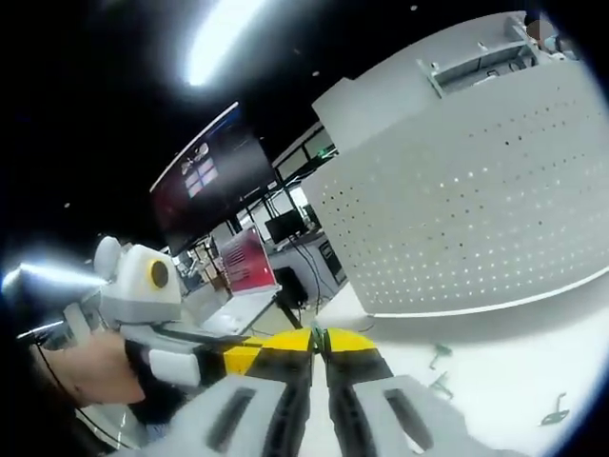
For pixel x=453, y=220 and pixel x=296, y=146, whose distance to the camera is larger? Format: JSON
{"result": "pixel x=296, y=146"}
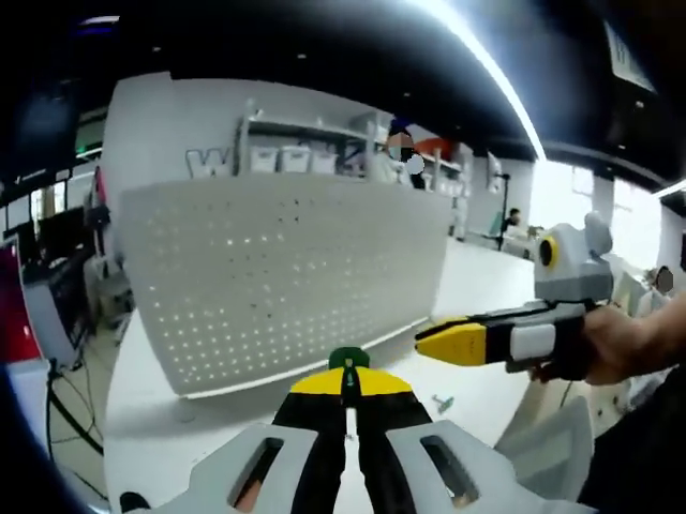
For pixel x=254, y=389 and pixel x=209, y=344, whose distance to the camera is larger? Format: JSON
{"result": "pixel x=254, y=389"}
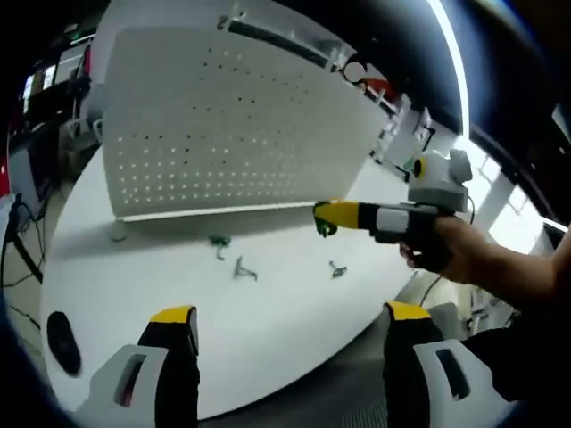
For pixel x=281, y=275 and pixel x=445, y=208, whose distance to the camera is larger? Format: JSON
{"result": "pixel x=281, y=275"}
